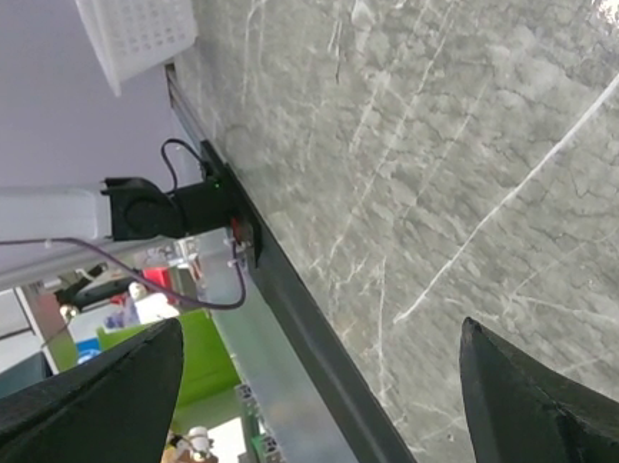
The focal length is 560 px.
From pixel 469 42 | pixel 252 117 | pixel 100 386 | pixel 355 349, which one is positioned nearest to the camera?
pixel 100 386

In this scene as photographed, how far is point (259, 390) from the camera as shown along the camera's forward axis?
0.93m

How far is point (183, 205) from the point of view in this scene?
0.68 meters

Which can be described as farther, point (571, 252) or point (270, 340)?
point (270, 340)

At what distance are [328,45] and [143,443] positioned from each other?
0.29 metres

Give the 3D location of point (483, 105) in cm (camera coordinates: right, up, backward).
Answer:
(7.4, 5.4, -23.8)

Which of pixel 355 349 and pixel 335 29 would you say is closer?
pixel 335 29

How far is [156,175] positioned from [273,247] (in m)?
0.47

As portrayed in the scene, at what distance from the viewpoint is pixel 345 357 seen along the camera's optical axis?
0.50 metres

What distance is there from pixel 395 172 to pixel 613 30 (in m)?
0.16

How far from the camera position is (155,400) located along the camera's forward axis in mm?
127

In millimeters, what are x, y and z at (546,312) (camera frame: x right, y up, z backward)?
(102, -35, -234)

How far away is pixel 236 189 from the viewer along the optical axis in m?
0.68

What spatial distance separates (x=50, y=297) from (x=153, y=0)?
0.84m

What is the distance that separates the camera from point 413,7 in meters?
0.27

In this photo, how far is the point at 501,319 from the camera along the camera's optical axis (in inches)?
10.48

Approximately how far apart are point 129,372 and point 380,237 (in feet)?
0.88

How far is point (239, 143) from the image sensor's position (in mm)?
625

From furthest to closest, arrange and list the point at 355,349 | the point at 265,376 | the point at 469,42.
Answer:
the point at 265,376
the point at 355,349
the point at 469,42

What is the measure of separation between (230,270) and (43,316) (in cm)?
55.5

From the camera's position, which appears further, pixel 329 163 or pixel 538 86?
pixel 329 163

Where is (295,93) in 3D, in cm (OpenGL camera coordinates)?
(-1.0, 10.4, -43.2)

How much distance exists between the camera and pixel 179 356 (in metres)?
0.15
